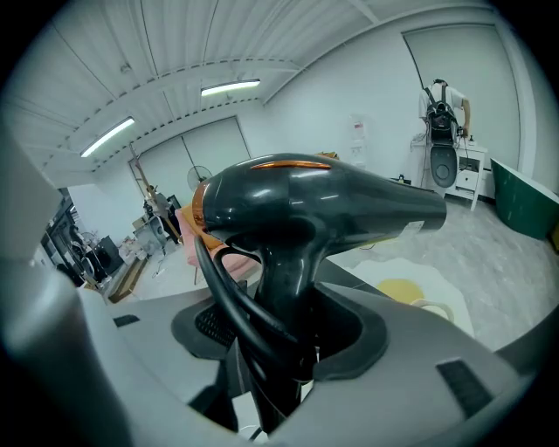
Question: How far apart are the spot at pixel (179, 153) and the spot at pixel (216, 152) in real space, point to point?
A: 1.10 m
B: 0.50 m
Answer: A: 1.10 m

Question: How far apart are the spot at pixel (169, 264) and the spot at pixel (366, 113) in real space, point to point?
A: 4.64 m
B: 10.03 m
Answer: A: 4.64 m

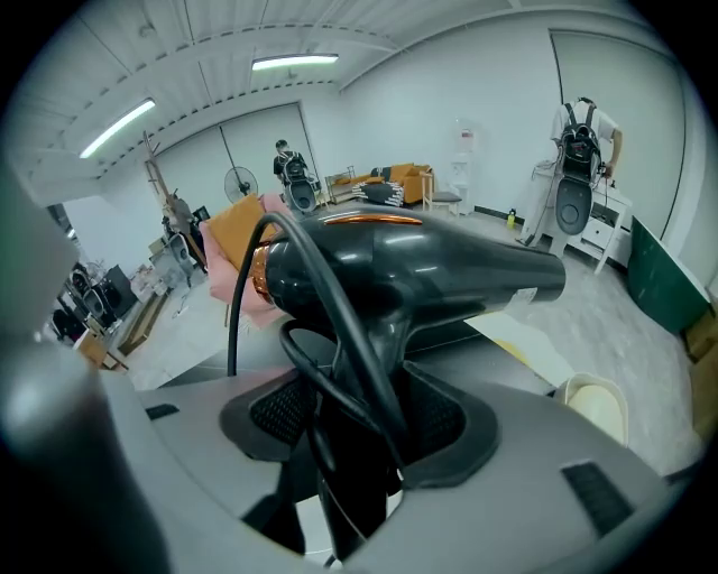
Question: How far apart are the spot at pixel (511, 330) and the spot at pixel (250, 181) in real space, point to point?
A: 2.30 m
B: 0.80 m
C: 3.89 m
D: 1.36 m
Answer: C: 3.89 m

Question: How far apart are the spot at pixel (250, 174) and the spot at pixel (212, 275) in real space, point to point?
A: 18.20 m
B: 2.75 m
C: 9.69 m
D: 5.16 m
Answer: B: 2.75 m

